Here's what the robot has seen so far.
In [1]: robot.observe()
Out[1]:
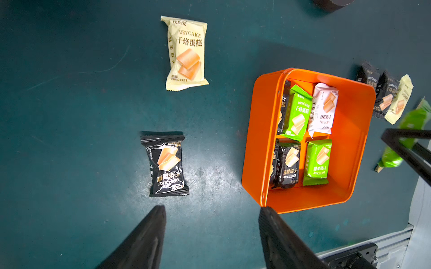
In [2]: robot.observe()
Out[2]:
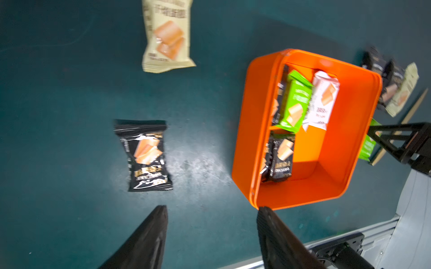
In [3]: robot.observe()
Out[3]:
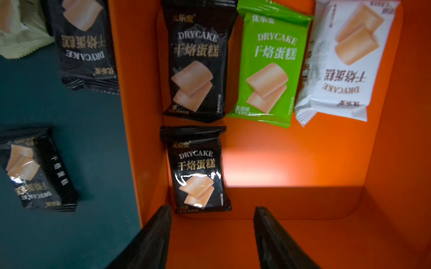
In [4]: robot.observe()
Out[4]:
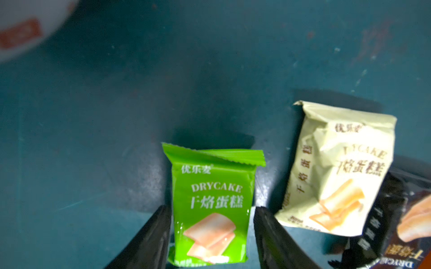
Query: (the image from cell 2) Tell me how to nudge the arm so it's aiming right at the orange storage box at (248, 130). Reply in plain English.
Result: The lateral and vertical move bringing the gripper in line with the orange storage box at (248, 130) is 4.3 centimeters to the right and 0.2 centimeters up.
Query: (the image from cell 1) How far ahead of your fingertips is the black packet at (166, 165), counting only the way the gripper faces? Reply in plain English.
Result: The black packet at (166, 165) lies ahead of the gripper tips, along the gripper axis, by 8.9 centimeters.
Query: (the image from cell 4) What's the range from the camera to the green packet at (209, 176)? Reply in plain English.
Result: The range from the camera to the green packet at (209, 176) is 7.7 centimeters.
